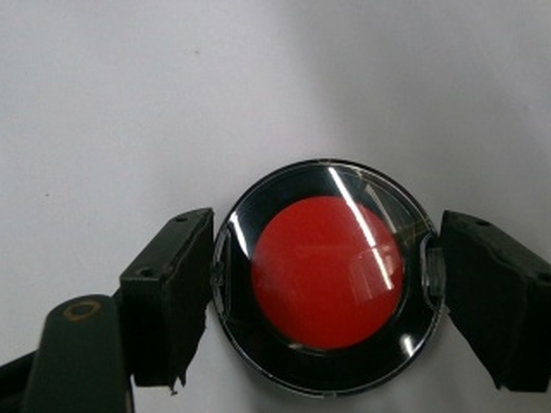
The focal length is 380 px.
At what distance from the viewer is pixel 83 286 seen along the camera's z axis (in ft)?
0.36

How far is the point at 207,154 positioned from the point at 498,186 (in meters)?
0.09

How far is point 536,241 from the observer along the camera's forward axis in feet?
0.34

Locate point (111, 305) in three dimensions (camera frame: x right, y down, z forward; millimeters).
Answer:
(-27, 16, 62)

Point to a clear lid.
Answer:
(326, 276)

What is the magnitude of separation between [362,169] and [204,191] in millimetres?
49

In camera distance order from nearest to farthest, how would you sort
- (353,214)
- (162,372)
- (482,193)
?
(162,372) < (353,214) < (482,193)

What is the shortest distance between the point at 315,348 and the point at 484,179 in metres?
0.07

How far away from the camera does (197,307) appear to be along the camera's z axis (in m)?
0.08

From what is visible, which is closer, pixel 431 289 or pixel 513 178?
pixel 431 289

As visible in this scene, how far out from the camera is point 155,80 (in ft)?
0.40

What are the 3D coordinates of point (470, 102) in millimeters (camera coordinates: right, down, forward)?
(61, -32, 114)

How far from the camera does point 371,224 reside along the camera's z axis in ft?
0.28

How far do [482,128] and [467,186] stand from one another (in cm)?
1.9

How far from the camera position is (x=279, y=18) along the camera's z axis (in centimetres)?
12.3

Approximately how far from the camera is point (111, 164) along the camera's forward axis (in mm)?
117

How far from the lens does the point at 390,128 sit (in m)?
0.11

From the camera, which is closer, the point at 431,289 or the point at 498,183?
the point at 431,289
